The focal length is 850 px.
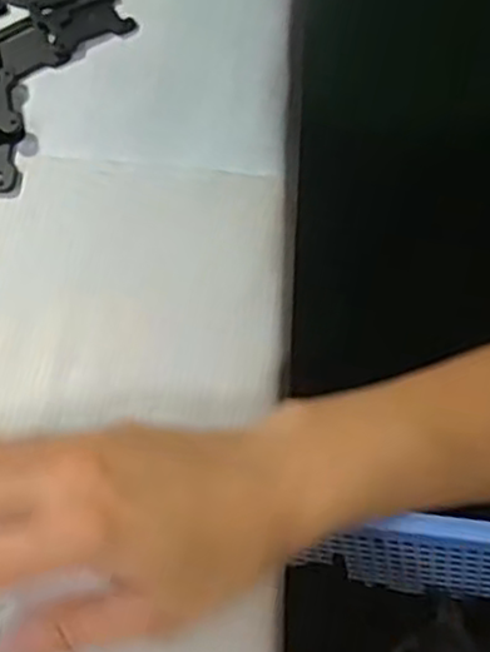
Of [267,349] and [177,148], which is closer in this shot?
[267,349]

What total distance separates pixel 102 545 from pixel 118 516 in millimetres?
10

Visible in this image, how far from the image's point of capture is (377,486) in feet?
0.982

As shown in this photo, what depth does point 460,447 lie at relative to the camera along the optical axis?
12.20 inches

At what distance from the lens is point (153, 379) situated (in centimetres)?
38.5

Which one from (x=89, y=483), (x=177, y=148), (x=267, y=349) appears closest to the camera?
(x=89, y=483)

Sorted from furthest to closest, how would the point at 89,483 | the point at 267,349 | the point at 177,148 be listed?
the point at 177,148
the point at 267,349
the point at 89,483

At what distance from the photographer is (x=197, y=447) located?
1.001ft

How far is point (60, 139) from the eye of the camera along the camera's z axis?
1.469 ft

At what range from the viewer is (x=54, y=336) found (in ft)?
1.294

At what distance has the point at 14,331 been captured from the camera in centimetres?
39.5

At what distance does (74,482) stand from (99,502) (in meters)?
0.013

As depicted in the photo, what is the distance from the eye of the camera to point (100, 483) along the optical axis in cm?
28.3

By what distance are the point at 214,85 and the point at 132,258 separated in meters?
0.125

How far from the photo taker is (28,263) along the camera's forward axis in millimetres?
413

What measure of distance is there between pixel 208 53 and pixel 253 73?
3.3 cm

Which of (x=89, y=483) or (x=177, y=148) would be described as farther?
(x=177, y=148)

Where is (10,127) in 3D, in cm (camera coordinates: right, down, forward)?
(-12.3, -10.5, 44.0)

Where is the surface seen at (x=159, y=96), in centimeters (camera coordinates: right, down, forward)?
(-4.8, -12.8, 46.9)

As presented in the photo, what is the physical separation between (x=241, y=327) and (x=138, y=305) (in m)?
0.050

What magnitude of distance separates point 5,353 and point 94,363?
42 millimetres

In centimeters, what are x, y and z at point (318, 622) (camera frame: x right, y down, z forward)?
(3.8, 15.4, 45.3)
